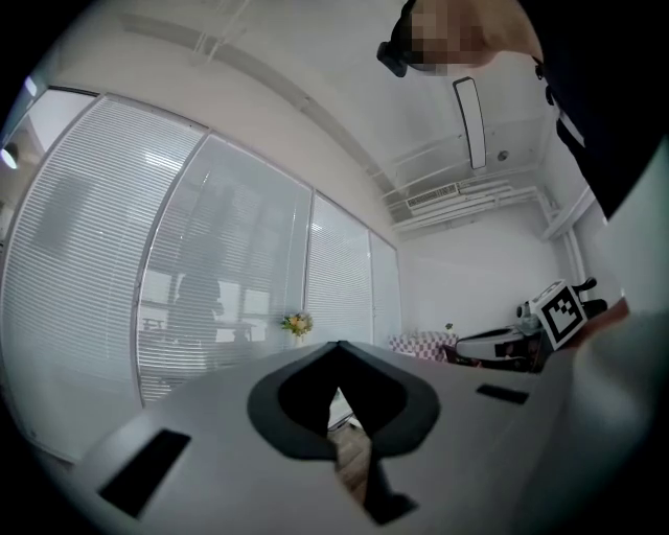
**Question:** The spot at pixel 318,219 is how far from the camera in metres?
**Answer:** 1.52

**Question:** Determine whether the spot at pixel 386,243 is located at a distance greater than 1.6 m from the camera. (Y/N)
**Answer:** Y

**Question:** What's the depth to the spot at pixel 355,126 in metres?
**Answer:** 1.69

**Question:** What's the camera's distance to the spot at pixel 399,177 in metres?
**Answer:** 2.42

**Question:** In this image, which is closer: the spot at pixel 444,308 or the spot at pixel 306,311?
**Answer:** spot at pixel 306,311

**Question:** How far is the spot at pixel 389,204 from me, looking through this camera in metres?
**Answer:** 3.06

**Question:** How far is the spot at pixel 399,177 from the spot at pixel 389,204 in metres?
**Answer:** 0.69

